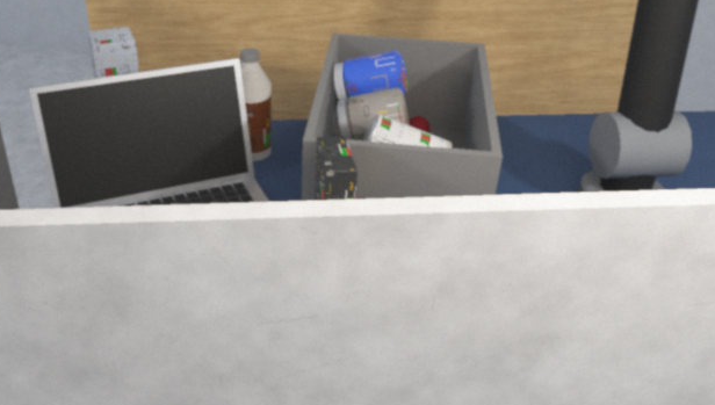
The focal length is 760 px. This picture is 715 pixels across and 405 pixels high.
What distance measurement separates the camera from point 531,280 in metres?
0.615

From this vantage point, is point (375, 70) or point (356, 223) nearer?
point (356, 223)

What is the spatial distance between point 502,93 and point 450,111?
0.384m

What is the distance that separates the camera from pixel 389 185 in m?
1.030

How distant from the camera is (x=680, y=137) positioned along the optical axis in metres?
1.122

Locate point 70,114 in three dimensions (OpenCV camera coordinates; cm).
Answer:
(-41.4, -12.7, 107.0)

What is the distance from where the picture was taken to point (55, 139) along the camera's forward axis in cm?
106.9

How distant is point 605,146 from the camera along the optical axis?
1152mm

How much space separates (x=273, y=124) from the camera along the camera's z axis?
4.539 ft

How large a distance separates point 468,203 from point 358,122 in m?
0.600

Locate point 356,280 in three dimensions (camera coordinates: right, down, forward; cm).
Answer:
(-0.1, 6.0, 59.0)

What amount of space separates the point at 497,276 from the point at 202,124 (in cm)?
67.4

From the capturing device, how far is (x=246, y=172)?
1.204 metres

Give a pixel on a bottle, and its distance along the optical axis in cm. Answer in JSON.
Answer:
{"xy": [257, 103], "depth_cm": 121.7}

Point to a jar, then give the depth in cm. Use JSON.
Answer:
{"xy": [366, 108], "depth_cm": 115.6}

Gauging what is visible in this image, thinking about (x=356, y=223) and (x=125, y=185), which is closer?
(x=356, y=223)

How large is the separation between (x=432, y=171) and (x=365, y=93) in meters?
0.252

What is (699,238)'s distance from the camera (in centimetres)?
61.4
